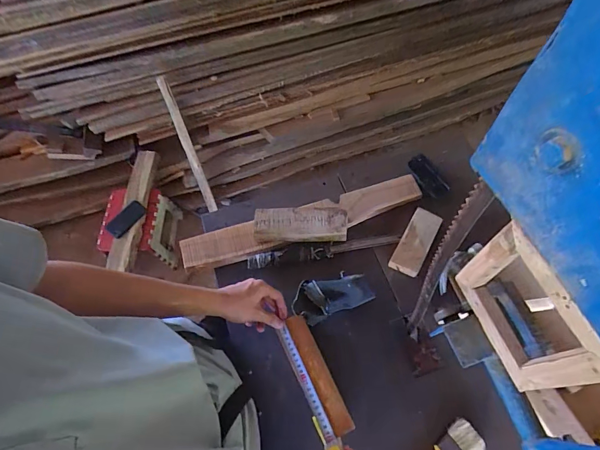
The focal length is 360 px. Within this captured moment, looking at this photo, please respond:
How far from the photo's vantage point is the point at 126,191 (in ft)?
4.66

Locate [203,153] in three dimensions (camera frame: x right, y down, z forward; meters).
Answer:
(-0.400, -0.296, 1.500)

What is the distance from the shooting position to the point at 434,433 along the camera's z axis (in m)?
0.59

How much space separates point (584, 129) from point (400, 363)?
0.56 meters

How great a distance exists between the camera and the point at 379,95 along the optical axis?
151.2cm

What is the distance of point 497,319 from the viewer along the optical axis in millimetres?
418

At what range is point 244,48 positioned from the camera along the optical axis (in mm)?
1456

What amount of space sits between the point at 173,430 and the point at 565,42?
1.262 ft

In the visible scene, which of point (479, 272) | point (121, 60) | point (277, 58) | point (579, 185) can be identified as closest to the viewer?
point (579, 185)

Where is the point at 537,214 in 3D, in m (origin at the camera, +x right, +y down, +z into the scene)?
(0.141, -0.006, 0.215)

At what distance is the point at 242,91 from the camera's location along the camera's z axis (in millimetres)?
1493

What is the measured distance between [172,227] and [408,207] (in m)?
1.01

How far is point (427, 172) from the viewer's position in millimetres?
812

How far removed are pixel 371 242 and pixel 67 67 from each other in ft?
4.44

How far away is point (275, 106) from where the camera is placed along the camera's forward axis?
149.4 centimetres

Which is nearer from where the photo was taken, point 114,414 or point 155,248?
point 114,414

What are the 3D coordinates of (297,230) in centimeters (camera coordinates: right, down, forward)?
(-0.5, 1.2, 71.3)

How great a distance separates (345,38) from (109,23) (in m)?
0.87

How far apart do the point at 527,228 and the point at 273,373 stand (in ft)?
1.75

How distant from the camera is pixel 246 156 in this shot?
1.55m

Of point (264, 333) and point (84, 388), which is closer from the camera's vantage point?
point (84, 388)

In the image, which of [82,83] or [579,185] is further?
[82,83]

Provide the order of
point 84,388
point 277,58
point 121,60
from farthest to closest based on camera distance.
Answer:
1. point 277,58
2. point 121,60
3. point 84,388
